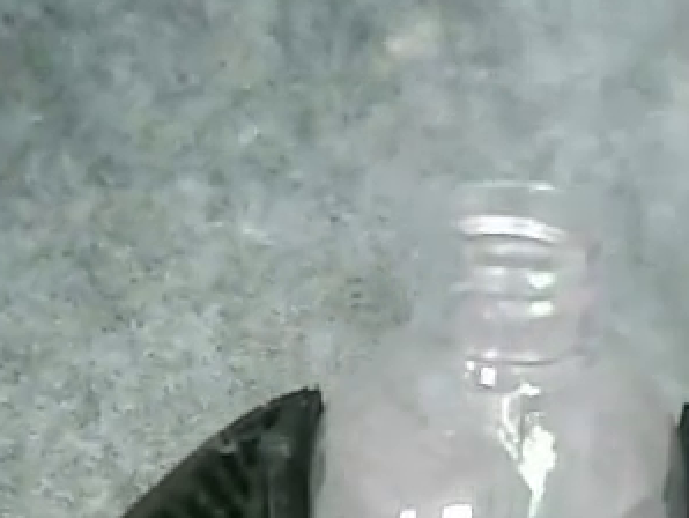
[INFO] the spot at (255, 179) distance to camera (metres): 0.17
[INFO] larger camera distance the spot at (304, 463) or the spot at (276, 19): spot at (276, 19)
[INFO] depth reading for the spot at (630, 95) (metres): 0.16
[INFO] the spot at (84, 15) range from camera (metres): 0.16
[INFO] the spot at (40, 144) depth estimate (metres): 0.17
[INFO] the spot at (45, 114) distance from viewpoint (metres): 0.17
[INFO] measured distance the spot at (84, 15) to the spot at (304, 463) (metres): 0.08
